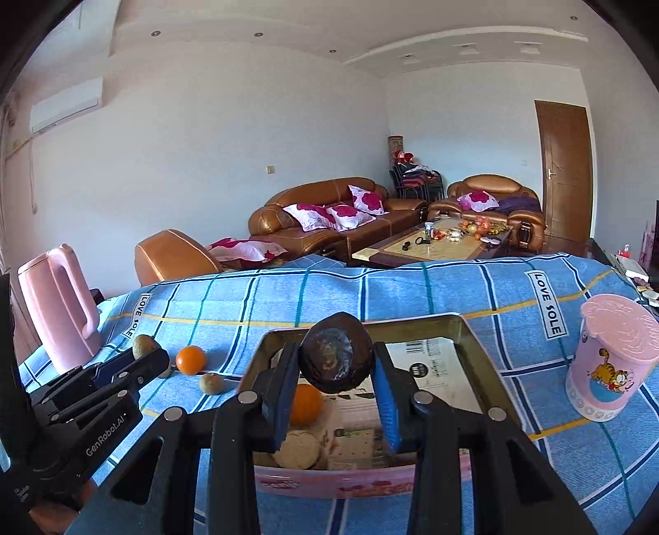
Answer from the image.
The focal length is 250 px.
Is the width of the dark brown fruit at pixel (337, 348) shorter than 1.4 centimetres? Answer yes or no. no
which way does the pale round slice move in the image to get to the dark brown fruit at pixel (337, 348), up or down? up
